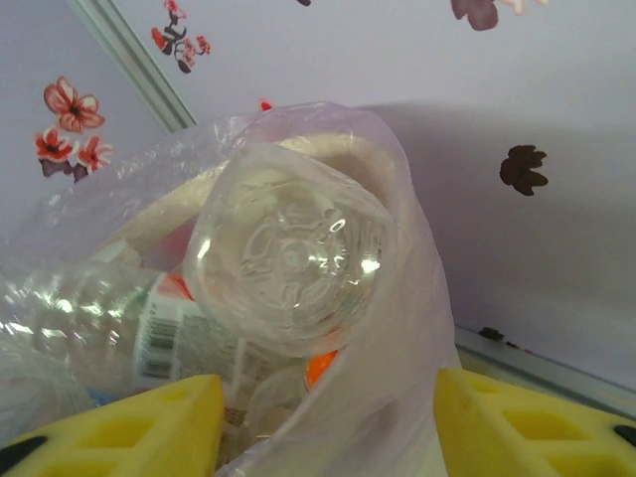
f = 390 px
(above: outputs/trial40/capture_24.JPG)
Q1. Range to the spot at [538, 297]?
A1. 34 centimeters

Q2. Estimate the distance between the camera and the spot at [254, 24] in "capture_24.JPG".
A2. 34 centimeters

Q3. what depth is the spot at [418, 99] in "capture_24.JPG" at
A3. 28 centimeters

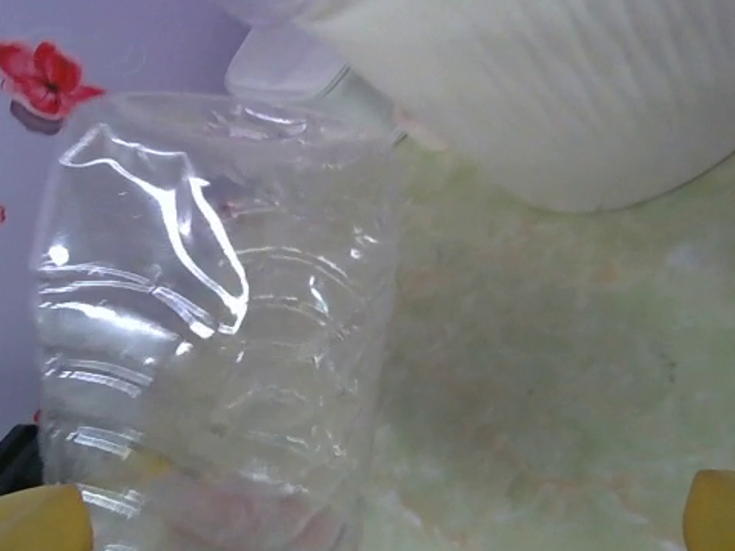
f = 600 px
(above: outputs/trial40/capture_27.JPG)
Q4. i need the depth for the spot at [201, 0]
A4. 66 centimeters

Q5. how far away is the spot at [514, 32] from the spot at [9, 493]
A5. 24 centimeters

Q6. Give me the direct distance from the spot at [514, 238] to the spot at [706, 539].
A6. 33 centimeters

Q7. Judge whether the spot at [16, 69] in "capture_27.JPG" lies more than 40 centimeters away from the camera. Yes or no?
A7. Yes

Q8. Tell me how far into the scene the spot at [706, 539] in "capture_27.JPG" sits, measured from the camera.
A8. 9 centimeters

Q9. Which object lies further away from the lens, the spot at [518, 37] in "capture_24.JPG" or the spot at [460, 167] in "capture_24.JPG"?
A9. The spot at [460, 167] in "capture_24.JPG"

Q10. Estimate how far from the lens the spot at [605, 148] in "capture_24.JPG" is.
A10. 22 centimeters

